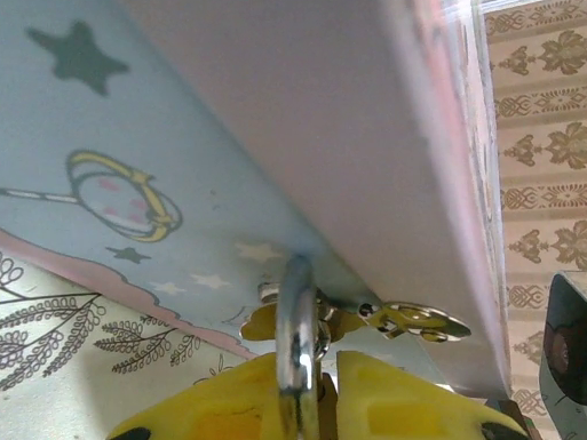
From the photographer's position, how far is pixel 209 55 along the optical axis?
3.9 centimetres

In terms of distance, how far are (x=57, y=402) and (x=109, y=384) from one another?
0.012m

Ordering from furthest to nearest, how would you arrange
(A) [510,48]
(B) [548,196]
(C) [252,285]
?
(A) [510,48], (B) [548,196], (C) [252,285]

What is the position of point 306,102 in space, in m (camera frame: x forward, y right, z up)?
(0.042, 0.001, 0.011)

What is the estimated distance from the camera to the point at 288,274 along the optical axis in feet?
0.228

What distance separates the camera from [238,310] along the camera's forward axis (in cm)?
10.0

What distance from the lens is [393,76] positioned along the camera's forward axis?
39 millimetres

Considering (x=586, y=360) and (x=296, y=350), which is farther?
(x=586, y=360)

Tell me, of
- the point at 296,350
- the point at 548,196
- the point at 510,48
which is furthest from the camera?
the point at 510,48

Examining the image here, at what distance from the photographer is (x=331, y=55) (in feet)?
0.124

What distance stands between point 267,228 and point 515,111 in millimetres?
700

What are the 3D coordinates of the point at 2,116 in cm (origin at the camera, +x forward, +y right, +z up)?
(5.0, -3.2, 1.2)

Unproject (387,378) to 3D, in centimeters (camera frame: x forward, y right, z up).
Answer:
(7.7, 1.6, -2.8)

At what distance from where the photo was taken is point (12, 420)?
0.082 metres

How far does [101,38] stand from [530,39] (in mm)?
769

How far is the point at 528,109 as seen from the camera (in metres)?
0.646

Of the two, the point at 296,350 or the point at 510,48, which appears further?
the point at 510,48

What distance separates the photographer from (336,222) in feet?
0.196

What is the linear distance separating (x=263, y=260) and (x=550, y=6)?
0.771 metres

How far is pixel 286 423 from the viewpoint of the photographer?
0.064 meters

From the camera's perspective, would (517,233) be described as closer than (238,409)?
No
